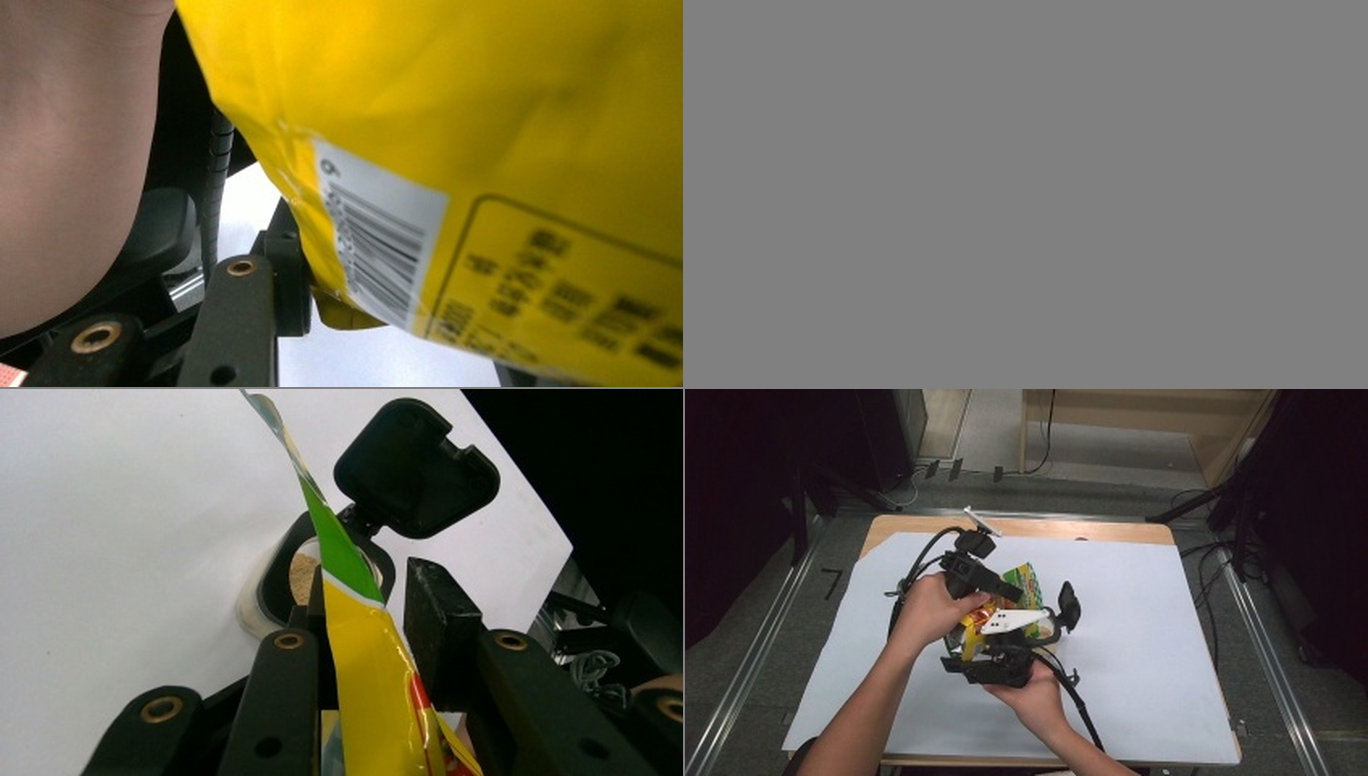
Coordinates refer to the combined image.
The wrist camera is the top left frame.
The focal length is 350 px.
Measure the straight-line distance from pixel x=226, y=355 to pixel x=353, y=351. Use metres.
roughly 0.173 m
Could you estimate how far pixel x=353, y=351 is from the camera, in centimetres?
Roughly 21.6 cm from the viewpoint.
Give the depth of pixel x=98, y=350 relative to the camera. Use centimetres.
6.4 cm from the camera.
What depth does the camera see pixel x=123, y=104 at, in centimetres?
Around 15.4 cm.
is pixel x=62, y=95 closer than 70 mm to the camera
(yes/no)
No
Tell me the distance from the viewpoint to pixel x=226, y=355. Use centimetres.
The depth is 6.1 cm.
